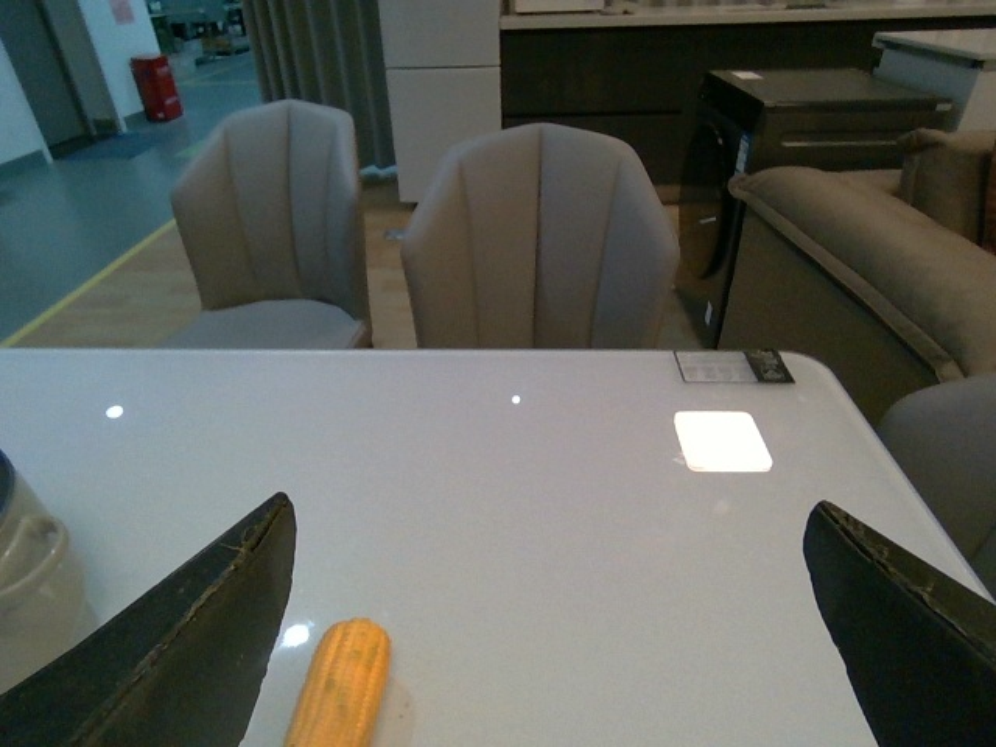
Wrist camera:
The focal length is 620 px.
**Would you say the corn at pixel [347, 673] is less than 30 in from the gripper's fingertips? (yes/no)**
yes

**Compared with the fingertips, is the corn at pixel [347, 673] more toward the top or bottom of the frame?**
bottom

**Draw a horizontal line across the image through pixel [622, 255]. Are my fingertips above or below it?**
below

